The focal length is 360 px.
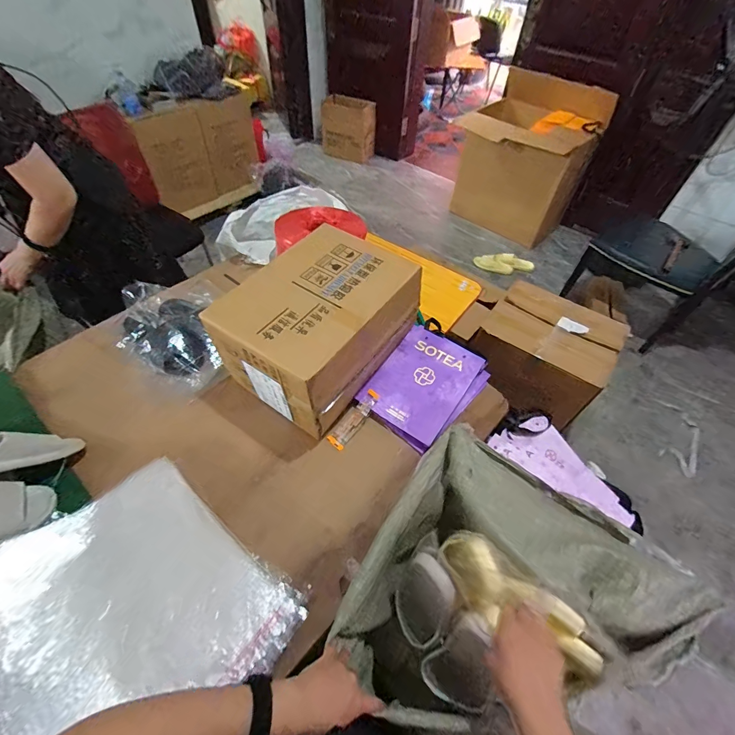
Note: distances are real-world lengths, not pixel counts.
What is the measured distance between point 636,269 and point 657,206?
21.32 inches

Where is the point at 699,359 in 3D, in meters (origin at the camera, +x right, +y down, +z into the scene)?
(1.436, -0.035, 1.559)

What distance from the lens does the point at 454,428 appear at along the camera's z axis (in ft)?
2.536

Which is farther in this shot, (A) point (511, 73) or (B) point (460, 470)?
(A) point (511, 73)

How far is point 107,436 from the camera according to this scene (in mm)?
808

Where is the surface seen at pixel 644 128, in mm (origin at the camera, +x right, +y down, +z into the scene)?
(1332, -1149, 1733)

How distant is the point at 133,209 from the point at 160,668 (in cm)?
133.5

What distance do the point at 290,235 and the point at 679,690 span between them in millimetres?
1682

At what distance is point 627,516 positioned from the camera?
85.8 cm

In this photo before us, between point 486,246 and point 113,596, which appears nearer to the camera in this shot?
point 113,596

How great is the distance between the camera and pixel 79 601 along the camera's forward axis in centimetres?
54.5

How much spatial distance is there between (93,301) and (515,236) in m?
2.163

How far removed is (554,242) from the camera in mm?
2162

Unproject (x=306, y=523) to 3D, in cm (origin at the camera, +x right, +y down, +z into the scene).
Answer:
(-12.0, 30.7, 71.0)

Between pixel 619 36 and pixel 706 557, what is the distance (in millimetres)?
2207

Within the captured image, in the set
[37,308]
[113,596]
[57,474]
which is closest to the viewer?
[113,596]

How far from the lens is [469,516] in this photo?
2.180ft

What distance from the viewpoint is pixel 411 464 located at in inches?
30.26

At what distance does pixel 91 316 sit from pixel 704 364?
241.2 centimetres

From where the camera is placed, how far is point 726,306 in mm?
1554

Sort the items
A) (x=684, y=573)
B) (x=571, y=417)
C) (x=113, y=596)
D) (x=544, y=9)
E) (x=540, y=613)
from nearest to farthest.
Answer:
(x=540, y=613)
(x=113, y=596)
(x=684, y=573)
(x=571, y=417)
(x=544, y=9)

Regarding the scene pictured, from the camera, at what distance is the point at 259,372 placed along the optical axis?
0.716 m

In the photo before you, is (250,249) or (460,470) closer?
(460,470)
